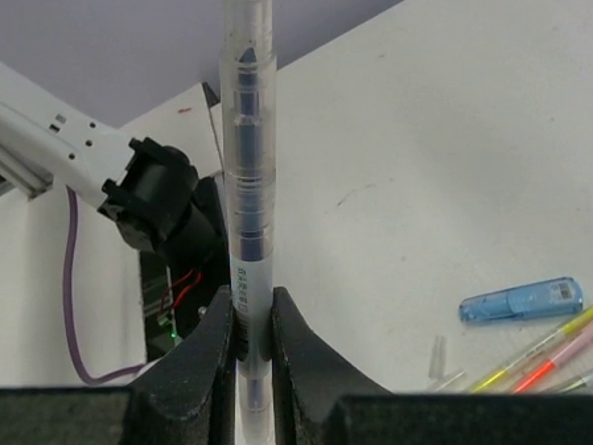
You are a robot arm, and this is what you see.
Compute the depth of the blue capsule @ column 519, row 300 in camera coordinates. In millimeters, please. About 397 millimeters.
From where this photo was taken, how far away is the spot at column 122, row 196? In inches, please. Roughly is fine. About 17 inches.
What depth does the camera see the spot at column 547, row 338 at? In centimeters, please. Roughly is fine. About 38 centimeters.
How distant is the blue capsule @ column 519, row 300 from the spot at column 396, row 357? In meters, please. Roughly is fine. About 0.10 meters.
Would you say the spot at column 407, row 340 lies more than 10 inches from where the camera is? Yes.
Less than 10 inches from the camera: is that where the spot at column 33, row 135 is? No.
